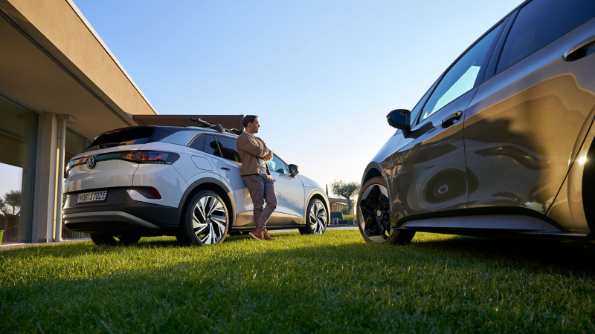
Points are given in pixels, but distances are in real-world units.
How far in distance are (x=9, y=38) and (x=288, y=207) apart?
525 cm

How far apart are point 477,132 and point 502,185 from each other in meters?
0.43

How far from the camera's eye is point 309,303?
173 cm

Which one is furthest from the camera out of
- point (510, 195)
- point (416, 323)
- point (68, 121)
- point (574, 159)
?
point (68, 121)

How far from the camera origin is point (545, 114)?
1946mm

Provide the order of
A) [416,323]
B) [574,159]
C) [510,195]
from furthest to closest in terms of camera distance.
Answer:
[510,195], [574,159], [416,323]

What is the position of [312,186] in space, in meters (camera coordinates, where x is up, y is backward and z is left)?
(-0.41, -7.88, -0.30)

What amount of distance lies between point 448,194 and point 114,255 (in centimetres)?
319

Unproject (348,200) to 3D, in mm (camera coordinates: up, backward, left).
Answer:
(-5443, -61719, -8378)

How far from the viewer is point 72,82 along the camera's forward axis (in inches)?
309

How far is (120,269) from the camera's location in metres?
2.88

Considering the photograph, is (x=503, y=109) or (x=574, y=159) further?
(x=503, y=109)

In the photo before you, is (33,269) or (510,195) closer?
(510,195)

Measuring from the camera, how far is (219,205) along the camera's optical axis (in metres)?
5.17

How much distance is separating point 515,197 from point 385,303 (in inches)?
40.7

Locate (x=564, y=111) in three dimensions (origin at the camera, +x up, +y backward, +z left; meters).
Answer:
(0.27, -1.82, -1.30)

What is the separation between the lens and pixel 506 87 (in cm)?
231

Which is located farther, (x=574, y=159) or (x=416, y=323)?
(x=574, y=159)

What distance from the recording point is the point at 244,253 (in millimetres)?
3713

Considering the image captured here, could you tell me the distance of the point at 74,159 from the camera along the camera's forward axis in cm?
478

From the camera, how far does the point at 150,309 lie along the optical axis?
5.56 feet

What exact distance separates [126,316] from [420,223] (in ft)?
8.26

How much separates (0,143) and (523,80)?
9.78m
